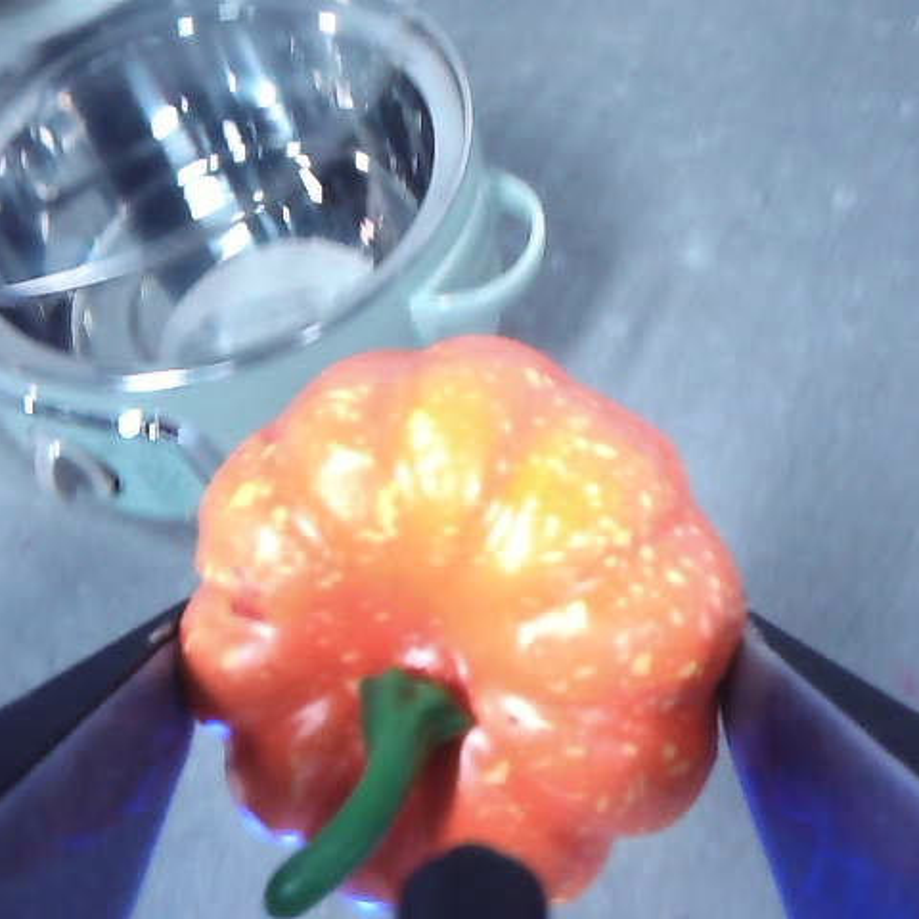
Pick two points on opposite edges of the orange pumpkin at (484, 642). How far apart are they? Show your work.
Actual span ~ 7.0 cm
Edges: (222, 469), (701, 785)
Apparent span = sqrt((701 - 222)**2 + (785 - 469)**2) = 574 px
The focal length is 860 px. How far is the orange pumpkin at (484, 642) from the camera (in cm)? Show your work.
Distance from the camera = focal length * actual span / apparent span = 860 * 7.0 / 574 = 10.5 cm
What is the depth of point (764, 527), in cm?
40.2
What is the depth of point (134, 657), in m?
0.097
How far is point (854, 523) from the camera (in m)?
0.399
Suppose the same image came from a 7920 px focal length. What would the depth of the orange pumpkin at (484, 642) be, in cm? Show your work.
Distance from the camera = focal length * actual span / apparent span = 7920 * 7.0 / 574 = 96.6 cm
